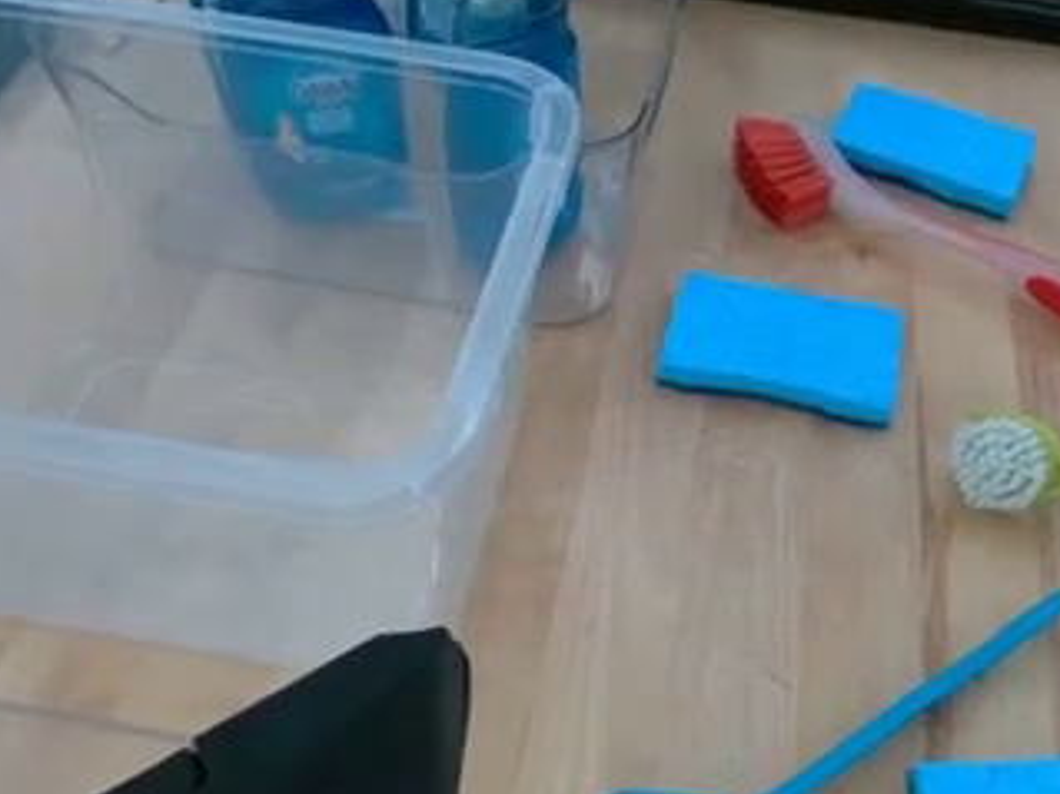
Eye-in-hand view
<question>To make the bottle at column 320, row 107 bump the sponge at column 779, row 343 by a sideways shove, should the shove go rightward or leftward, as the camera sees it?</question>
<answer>Rightward</answer>
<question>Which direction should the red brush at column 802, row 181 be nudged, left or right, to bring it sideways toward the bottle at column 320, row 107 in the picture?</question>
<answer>Left</answer>
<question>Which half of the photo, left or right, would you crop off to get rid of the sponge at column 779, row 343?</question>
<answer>Right</answer>
